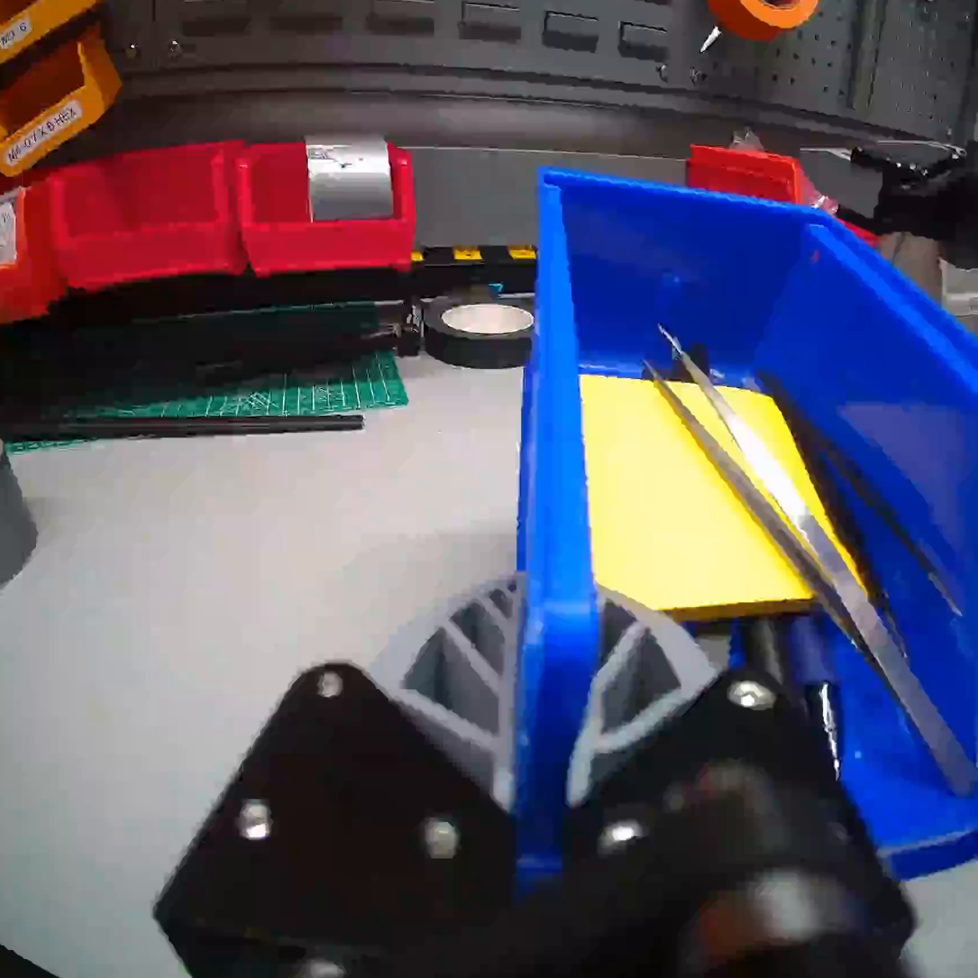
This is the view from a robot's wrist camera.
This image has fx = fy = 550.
Query: In the photo, is the blue bin @ <617, 240> further right or further left than the grey tape roll @ <348, 169>?
Result: right
Query: to bring the black tape roll @ <475, 331> to the grey tape roll @ <348, 169>, closer to camera or farther from camera?
Result: closer
Query: For moving the black tape roll @ <475, 331> to the grey tape roll @ <348, 169>, state the direction in the image: up or down.
Result: up
